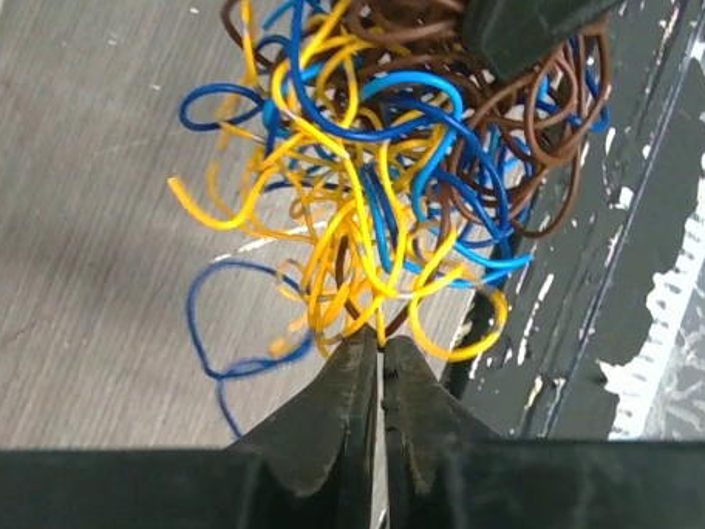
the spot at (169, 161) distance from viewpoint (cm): 27.4
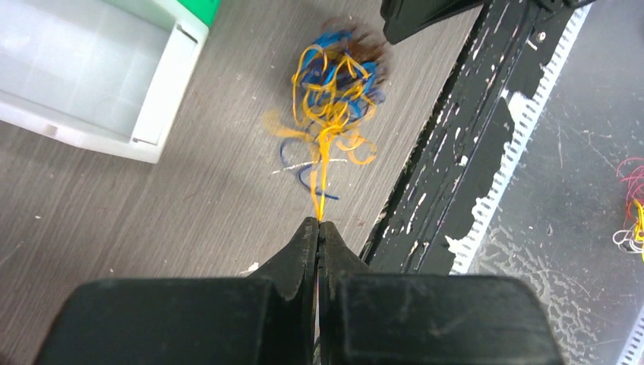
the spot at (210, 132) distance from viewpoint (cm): 30.4
